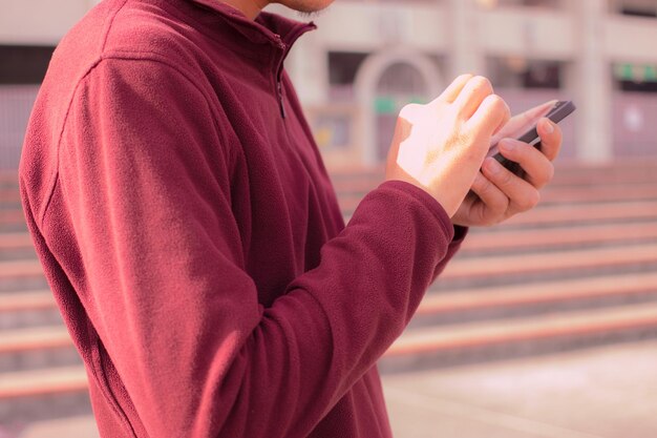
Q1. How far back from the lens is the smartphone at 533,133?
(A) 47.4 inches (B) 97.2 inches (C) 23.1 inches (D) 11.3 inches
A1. (A) 47.4 inches

